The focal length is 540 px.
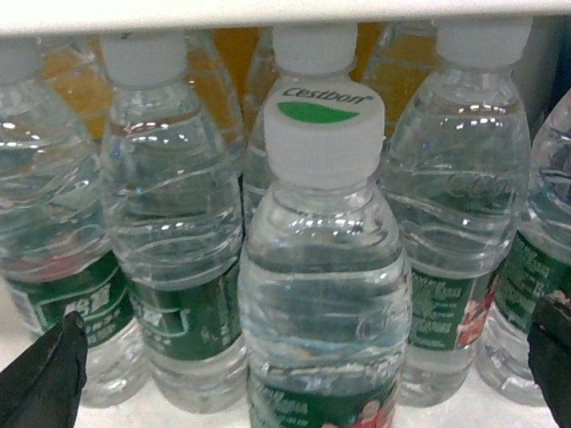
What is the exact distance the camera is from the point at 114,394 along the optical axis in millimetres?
316

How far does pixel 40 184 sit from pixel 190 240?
6.9cm

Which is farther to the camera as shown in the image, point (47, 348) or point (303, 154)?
point (303, 154)

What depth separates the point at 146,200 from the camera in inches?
8.71

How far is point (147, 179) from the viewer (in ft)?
0.708

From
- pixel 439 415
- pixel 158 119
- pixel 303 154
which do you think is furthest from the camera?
pixel 439 415

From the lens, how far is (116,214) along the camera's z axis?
9.07 inches

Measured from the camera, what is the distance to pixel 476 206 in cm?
22.6

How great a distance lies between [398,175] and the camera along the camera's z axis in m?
0.228

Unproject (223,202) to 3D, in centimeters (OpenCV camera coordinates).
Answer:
(-2.7, -0.5, 23.3)

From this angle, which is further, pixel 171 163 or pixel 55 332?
pixel 171 163

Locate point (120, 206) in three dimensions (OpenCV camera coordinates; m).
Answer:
(-0.071, -0.003, 0.227)

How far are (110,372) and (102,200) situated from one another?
0.382 feet

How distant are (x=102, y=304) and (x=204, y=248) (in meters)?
0.074

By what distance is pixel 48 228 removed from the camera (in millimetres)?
234

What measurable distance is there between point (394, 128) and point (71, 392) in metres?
0.187

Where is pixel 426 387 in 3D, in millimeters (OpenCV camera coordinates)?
(78, 97, 306)

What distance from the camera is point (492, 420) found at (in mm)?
313

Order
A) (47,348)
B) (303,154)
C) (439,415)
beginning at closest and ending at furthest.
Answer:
1. (47,348)
2. (303,154)
3. (439,415)

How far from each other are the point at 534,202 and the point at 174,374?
0.200 m

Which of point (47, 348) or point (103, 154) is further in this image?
point (103, 154)

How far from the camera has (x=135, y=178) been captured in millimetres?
216
